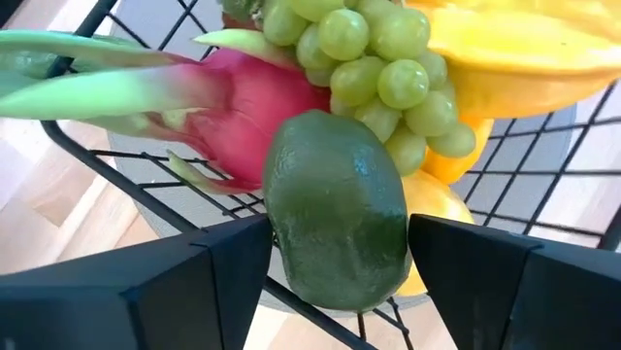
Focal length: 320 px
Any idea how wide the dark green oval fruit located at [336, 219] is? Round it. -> 4 cm
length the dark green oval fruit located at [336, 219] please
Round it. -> 6 cm
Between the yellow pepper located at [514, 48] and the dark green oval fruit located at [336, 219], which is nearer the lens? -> the dark green oval fruit
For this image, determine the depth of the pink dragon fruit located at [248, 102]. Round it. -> 13 cm
